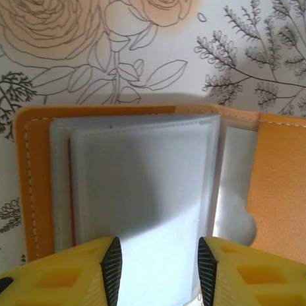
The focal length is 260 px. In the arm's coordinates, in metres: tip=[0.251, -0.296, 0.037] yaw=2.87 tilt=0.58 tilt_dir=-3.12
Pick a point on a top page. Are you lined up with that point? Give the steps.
Top page: pixel (140, 186)
Going straight down, the gripper lands at: (145, 233)
Offset right in the picture ≈ -0.002 m
Offset up in the picture ≈ 0.020 m
Picture right, in the arm's axes = (cos(yaw), sin(yaw)) = (cos(2.87), sin(2.87)) = (-0.963, 0.268)
Picture up, in the arm's axes = (-sin(yaw), cos(yaw)) = (-0.268, -0.963)
Move = offset right × picture right + offset up × picture up = -0.002 × (-0.963, 0.268) + 0.020 × (-0.268, -0.963) = (-0.003, -0.020) m
Target = tip + move = (0.251, -0.296) + (-0.003, -0.020) = (0.248, -0.316) m
Length of the move = √((-0.003)² + (-0.020)²) = 0.02022 m
Lined up (within 0.02 m)? 0.02022 ≥ 0.02, so no
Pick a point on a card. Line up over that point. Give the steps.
Card: pixel (72, 216)
Going straight down, the gripper lands at: (145, 233)
Offset right in the picture ≈ -0.026 m
Offset up in the picture ≈ 0.015 m
Picture right, in the arm's axes = (cos(yaw), sin(yaw)) = (cos(2.87), sin(2.87)) = (-0.963, 0.268)
Picture up, in the arm's axes = (-sin(yaw), cos(yaw)) = (-0.268, -0.963)
Move = offset right × picture right + offset up × picture up = -0.026 × (-0.963, 0.268) + 0.015 × (-0.268, -0.963) = (0.021, -0.021) m
Target = tip + move = (0.251, -0.296) + (0.021, -0.021) = (0.272, -0.317) m
Length of the move = √(0.021² + (-0.021)²) = 0.030 m
Lined up before moving (within 0.02 m)? 0.030 ≥ 0.02, so no
